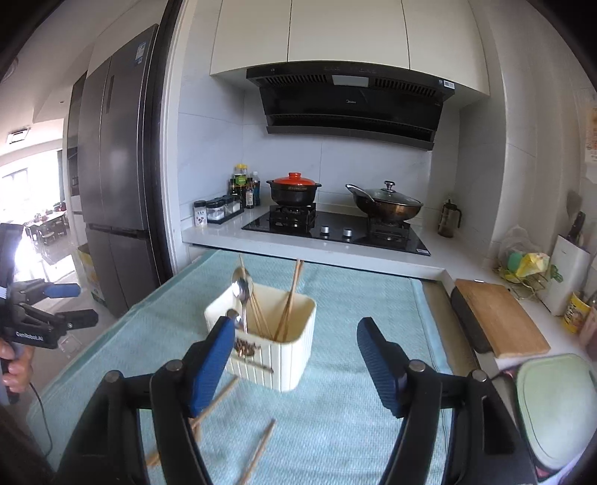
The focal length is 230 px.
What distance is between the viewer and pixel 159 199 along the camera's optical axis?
773 mm

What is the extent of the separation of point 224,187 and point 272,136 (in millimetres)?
405

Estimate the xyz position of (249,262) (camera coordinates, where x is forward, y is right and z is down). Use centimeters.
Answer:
(76.9, -15.4, 1.5)

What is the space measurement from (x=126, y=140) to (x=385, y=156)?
1.29 metres

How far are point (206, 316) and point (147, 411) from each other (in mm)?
211

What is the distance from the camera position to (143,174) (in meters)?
0.75

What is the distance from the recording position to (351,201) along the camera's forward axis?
1.23 metres

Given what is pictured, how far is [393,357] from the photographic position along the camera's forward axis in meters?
0.08

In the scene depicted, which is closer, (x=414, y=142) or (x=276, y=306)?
(x=276, y=306)

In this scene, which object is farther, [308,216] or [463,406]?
[308,216]

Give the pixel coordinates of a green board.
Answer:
[556,410]

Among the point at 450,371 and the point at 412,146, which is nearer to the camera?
the point at 450,371

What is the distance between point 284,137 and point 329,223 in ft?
1.91

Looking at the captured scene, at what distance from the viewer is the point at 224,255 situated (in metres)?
0.81

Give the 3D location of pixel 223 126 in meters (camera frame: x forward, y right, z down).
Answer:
(1.008, -0.372, -0.682)

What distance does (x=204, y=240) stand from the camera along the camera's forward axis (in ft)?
2.85

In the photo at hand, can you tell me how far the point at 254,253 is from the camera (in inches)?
32.59

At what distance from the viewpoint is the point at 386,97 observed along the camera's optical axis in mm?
791
